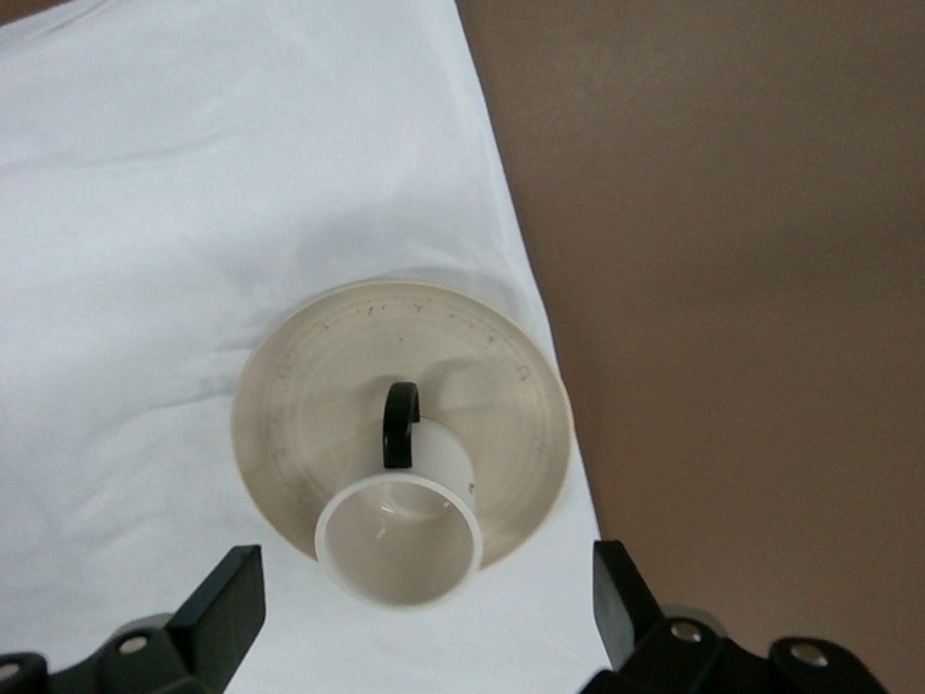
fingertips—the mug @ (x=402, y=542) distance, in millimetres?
~239 mm.
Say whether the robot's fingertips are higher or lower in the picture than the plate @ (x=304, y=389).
Lower.
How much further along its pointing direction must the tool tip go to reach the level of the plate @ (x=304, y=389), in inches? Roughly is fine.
~9 in.
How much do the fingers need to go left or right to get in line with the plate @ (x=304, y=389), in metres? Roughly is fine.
Left: 0.10 m.
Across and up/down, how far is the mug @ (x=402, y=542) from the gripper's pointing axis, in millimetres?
Left: 31 mm and down: 100 mm.
